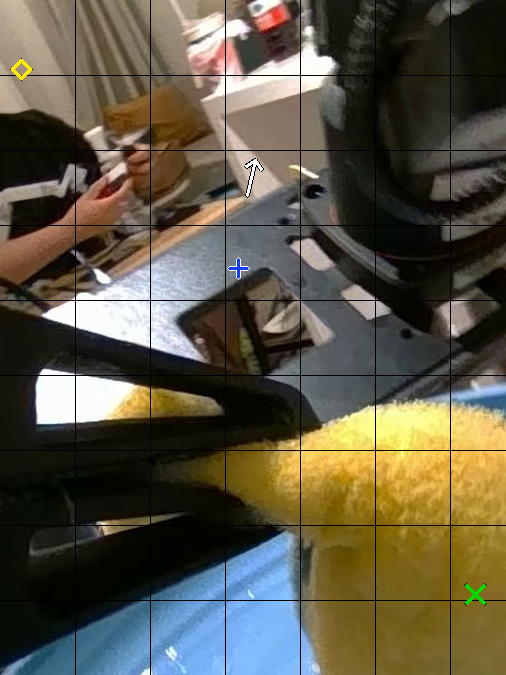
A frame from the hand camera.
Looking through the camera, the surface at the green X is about 10.3 centimeters away.
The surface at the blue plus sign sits 41.2 centimeters from the camera.
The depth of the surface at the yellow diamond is 363.9 centimeters.
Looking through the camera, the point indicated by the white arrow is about 162.2 centimeters away.
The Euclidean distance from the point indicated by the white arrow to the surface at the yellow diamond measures 239.0 centimeters.
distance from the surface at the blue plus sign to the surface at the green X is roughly 31.8 centimeters
